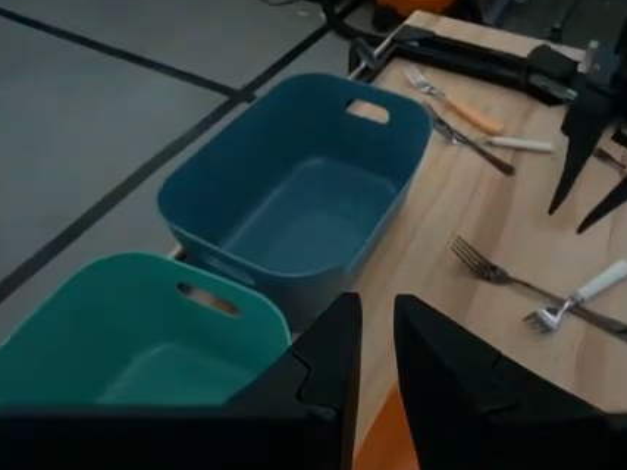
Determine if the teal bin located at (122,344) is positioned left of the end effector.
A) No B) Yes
B

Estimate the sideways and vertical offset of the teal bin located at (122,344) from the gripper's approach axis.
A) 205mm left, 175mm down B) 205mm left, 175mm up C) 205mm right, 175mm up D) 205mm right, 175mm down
A

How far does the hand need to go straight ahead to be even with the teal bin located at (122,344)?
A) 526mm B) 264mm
B

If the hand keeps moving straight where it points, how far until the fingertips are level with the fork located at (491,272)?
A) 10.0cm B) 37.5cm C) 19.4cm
B

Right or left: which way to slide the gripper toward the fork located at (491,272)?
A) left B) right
B

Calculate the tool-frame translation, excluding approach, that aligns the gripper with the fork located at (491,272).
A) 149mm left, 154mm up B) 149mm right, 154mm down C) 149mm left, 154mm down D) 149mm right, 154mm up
B

